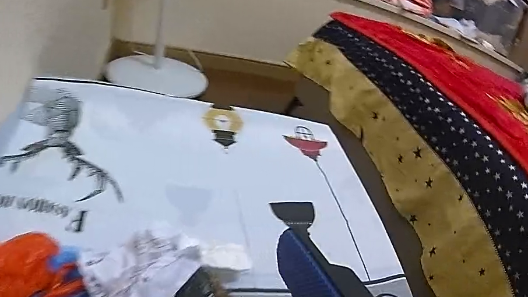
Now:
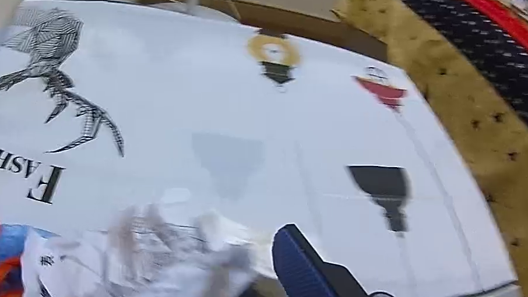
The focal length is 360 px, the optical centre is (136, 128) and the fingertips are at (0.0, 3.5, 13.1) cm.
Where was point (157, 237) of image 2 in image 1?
[152, 245]
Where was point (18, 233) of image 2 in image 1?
[69, 250]
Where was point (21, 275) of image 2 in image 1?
[78, 271]
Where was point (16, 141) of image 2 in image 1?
[51, 194]
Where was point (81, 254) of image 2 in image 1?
[112, 256]
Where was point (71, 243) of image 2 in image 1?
[103, 252]
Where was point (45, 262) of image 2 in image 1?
[89, 264]
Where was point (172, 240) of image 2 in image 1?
[159, 246]
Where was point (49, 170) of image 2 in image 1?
[78, 212]
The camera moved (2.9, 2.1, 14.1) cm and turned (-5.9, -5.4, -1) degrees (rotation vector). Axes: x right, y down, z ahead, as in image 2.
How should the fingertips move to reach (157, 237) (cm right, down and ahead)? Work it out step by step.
Match in image 1: (152, 245)
Lens distortion: too large to triangulate
Depth by eye: about 13.9 cm
Right of the camera: about 0.8 cm
Down from the camera: about 4.4 cm
Offset = (right, down, depth) - fingertips = (0.8, 4.4, 13.9) - (0.0, 3.5, 13.1) = (0.8, 0.9, 0.8) cm
Between the fingers? maybe
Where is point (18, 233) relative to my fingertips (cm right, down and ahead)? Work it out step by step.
Match in image 1: (69, 250)
Lens distortion: significant, but it mostly cancels in the depth
With the camera's turn undone = (69, 250) rotated by (5.9, 5.4, 1) degrees = (103, 208)
Parallax in x = 103 - 18 = 85 px
Pixels from centre = 103 - 136 = -33 px
Depth = (focal length * move right - pixels from centre * move ahead) / parallax = (360 * 2.9 - (-33) * 14.1) / 85 = (1044 - (-465.3)) / 85 = 1509.3 / 85 = 17.8 cm
Right of the camera: about -6.3 cm
Down from the camera: about 5.6 cm
Offset = (right, down, depth) - fingertips = (-6.3, 5.6, 17.8) - (0.0, 3.5, 13.1) = (-6.3, 2.1, 4.7) cm
Between the fingers? no
